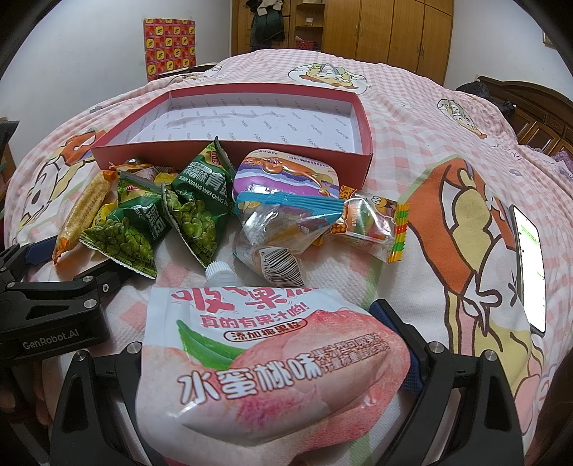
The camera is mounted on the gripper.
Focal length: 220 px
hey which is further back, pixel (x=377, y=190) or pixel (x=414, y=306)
pixel (x=377, y=190)

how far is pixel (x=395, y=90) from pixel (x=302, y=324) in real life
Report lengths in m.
0.829

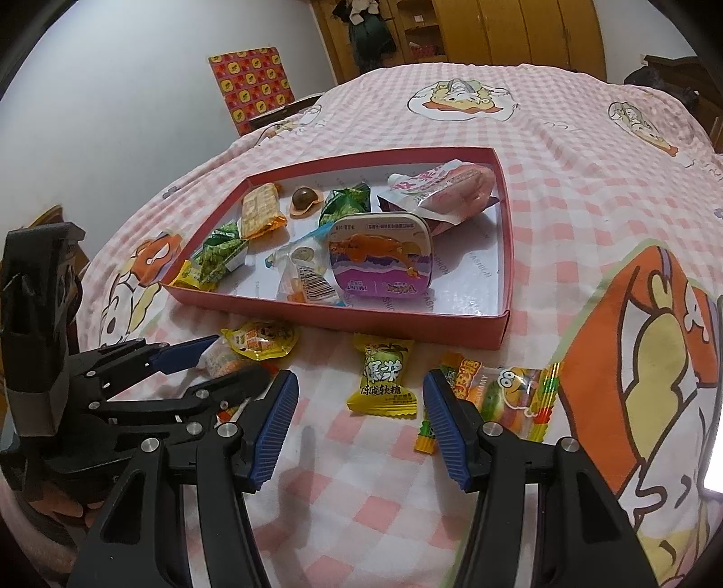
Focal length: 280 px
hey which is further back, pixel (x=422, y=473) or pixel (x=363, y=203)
pixel (x=363, y=203)

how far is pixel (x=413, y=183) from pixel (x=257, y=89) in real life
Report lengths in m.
2.478

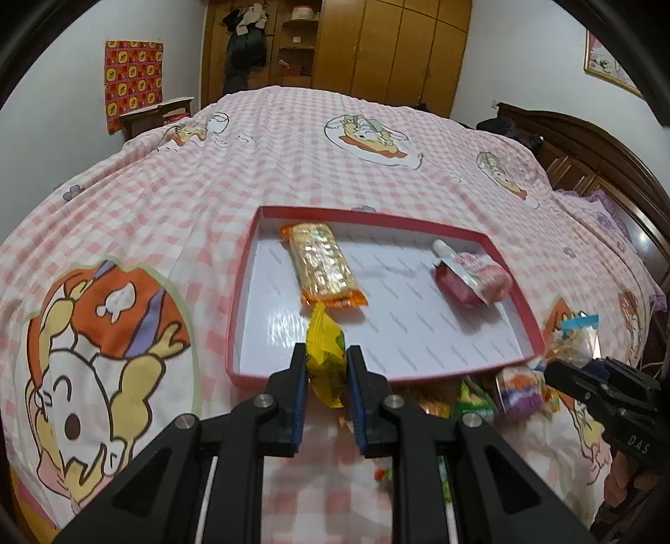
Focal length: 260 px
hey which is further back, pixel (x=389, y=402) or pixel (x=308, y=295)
pixel (x=308, y=295)

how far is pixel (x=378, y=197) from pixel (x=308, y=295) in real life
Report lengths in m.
0.263

